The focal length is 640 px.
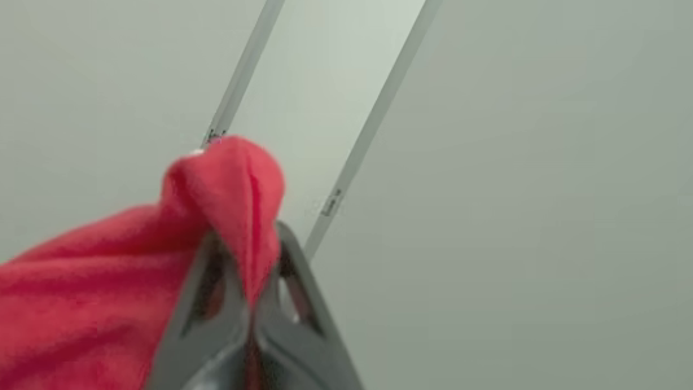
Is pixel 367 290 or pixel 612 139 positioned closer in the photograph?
pixel 612 139

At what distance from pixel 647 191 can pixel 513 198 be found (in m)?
0.215

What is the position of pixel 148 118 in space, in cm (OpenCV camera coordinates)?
(-35.0, -13.6, 108.8)

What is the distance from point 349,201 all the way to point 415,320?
0.893ft

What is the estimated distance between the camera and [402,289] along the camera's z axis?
1.276 m

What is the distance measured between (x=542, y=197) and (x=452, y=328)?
29.3 centimetres

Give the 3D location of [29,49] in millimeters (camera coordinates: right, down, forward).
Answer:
(-425, -196, 802)

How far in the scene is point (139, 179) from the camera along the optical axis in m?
1.144

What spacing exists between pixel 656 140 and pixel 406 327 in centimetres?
55.2

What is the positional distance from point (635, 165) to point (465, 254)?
0.327 m

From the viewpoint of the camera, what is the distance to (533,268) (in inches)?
46.78

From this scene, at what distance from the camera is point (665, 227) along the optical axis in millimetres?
1122

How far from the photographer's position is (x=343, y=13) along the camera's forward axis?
1.386 meters

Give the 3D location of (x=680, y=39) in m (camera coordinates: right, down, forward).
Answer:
(0.563, -0.264, 1.139)

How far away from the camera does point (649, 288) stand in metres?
1.121

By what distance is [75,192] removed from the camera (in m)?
1.017

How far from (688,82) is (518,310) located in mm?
481

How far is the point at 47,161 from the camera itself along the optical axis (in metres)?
0.928

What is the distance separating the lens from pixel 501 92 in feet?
4.070
